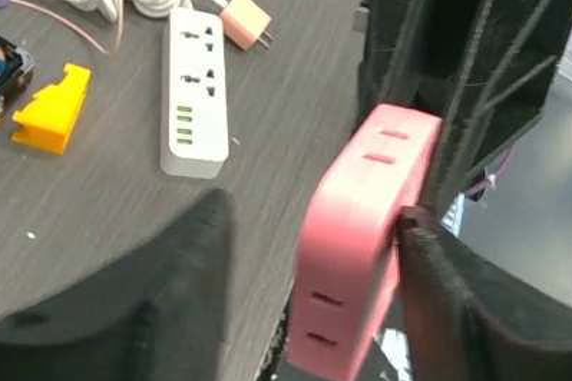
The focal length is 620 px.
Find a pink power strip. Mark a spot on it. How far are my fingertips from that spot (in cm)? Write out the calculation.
Where the fingertips would meet: pixel (313, 211), depth ≈ 14.9 cm
Pink power strip: pixel (346, 282), depth ≈ 13.2 cm
Ahead = object depth - fingertip depth = 13.2 - 14.9 = -1.7 cm
Right of the fingertips ≈ 0.7 cm
Down from the fingertips ≈ 1.3 cm
Total distance = √(ahead² + right² + down²) = √((-1.7)² + 0.7² + 1.3²) = 2.3 cm
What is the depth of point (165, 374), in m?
0.086
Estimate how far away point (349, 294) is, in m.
0.133
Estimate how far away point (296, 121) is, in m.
0.601
